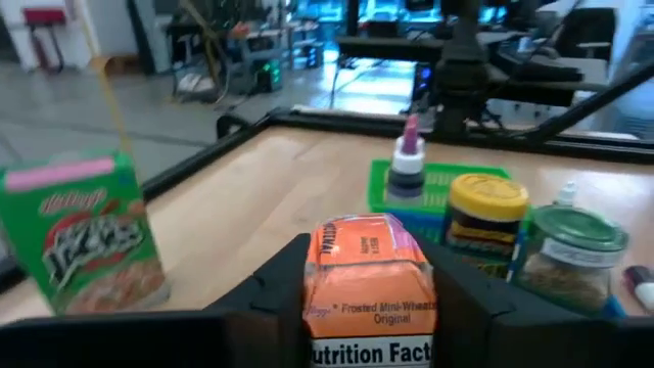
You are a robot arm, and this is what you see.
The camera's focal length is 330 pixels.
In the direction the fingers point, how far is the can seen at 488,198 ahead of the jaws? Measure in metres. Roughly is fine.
0.09 m.
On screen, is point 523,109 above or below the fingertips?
Above.
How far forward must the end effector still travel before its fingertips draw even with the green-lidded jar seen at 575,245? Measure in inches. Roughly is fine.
2 in.
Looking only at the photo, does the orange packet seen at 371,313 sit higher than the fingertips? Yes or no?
No.
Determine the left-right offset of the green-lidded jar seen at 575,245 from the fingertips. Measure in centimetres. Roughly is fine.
11 cm to the right.
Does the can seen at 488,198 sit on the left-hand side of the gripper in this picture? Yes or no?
No.
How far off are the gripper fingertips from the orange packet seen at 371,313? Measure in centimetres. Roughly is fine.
4 cm.
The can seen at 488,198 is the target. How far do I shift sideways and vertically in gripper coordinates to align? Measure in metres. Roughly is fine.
0.09 m to the right / 0.02 m down.
